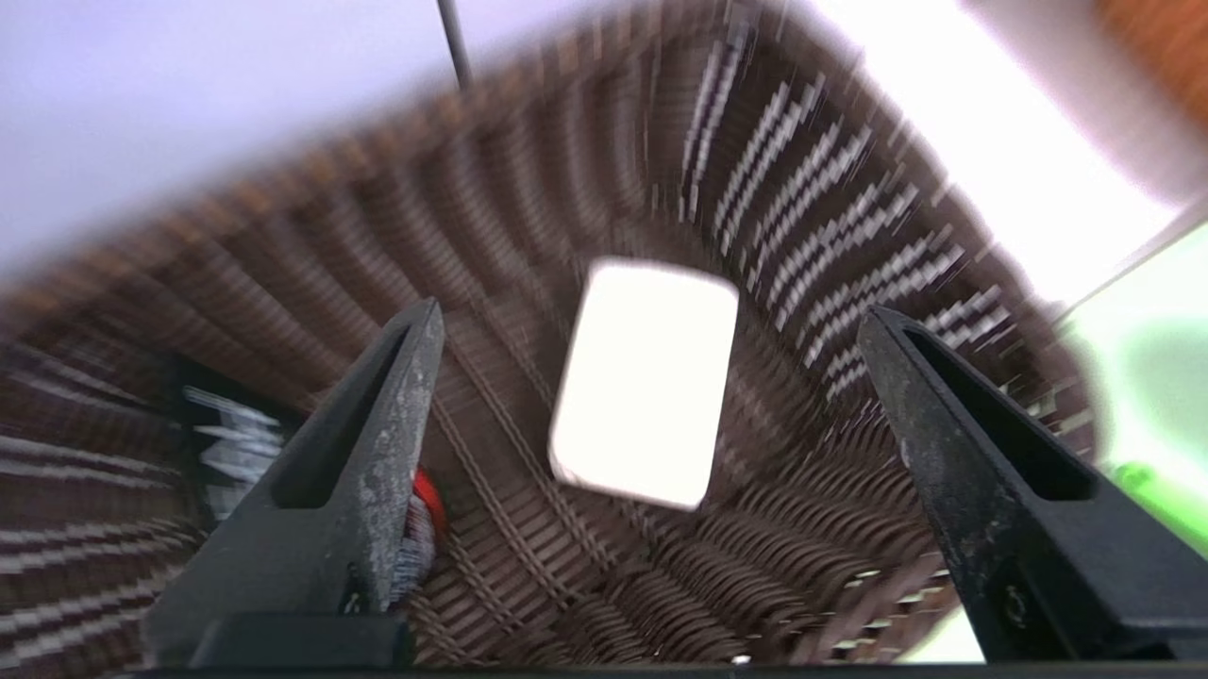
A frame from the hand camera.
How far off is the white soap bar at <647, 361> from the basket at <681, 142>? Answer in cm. 9.1 centimeters
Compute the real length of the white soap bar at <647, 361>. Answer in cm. 9.2 centimeters
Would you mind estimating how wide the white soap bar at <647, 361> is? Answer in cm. 5.9 centimeters
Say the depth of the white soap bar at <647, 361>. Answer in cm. 23.0 centimeters
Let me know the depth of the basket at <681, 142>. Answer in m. 0.247 meters
